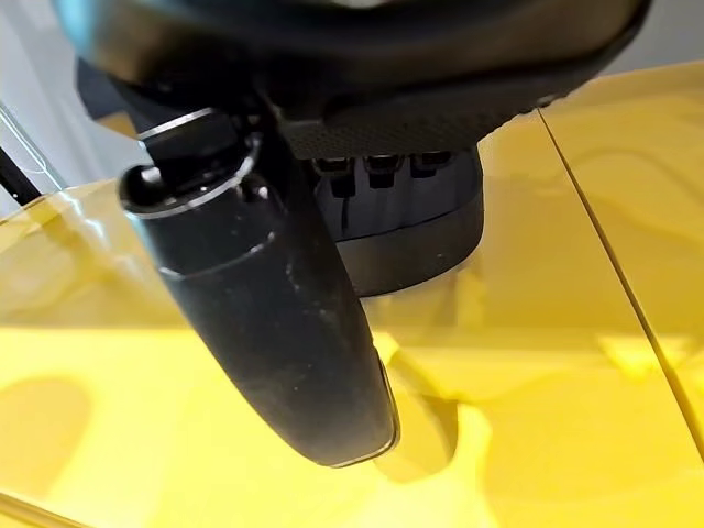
**how much further back is the surface at 433,317 compared to the surface at 481,393**
roughly 0.034 metres

**Camera-to-surface at 367,474 range?**
roughly 0.115 metres

**does the surface at 264,88 exceed 0.03 metres in distance from the camera**
yes

**Say how far the surface at 433,317 is from the surface at 367,474.**
roughly 0.075 metres

**Estimate the camera's range to the surface at 370,350.**
roughly 0.074 metres

**What is the Euclidean distance between the surface at 264,88 and the surface at 315,230?**
roughly 0.024 metres

